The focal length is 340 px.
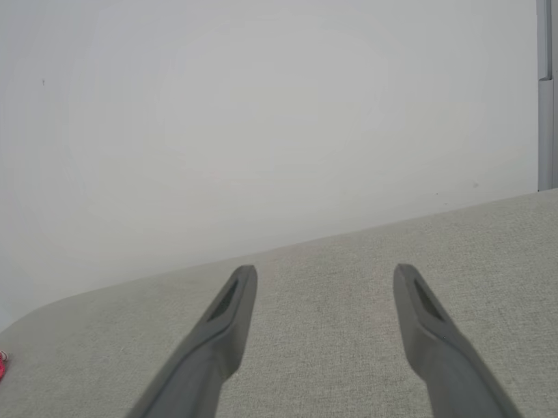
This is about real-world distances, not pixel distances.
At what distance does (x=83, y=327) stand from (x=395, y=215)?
0.53m

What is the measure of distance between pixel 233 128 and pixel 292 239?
23.5cm

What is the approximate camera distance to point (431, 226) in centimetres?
41.0

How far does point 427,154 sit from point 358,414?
450mm

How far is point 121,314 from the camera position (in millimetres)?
499

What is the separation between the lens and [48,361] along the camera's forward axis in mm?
464

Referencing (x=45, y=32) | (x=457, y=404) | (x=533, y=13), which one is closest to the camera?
(x=457, y=404)

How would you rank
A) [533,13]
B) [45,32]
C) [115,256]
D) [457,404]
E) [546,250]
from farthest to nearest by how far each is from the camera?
1. [115,256]
2. [45,32]
3. [533,13]
4. [546,250]
5. [457,404]

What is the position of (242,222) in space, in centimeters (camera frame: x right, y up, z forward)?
(-6.9, -2.7, 67.3)

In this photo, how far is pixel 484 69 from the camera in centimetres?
49.2

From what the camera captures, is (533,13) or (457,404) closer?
(457,404)

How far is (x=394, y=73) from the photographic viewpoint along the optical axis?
1.692 ft

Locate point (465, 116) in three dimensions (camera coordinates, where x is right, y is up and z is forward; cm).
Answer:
(30.3, 15.1, 52.4)

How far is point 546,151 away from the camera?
54.5cm

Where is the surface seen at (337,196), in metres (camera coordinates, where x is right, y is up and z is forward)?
(0.109, 0.022, 0.618)

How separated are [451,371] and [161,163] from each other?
63.7 cm

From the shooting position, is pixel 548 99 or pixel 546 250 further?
pixel 548 99

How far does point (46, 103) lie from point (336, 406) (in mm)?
672

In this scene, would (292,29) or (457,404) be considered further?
(292,29)

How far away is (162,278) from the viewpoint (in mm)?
562

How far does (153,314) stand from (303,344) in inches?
9.56

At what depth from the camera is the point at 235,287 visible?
0.10 m

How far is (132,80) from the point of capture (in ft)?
1.92
